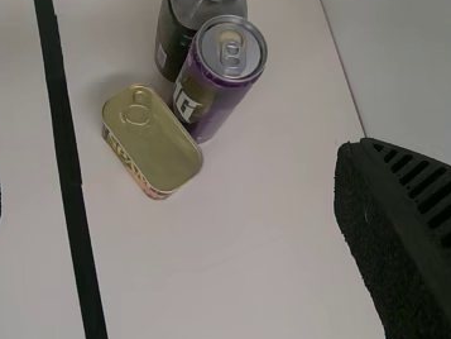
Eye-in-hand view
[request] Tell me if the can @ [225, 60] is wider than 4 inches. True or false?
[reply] false
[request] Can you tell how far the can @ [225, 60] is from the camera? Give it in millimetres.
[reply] 360 millimetres from the camera.
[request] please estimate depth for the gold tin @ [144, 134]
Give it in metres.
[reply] That's 0.436 metres.
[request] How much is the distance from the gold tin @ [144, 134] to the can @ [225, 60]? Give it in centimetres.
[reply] I'd say 11.6 centimetres.
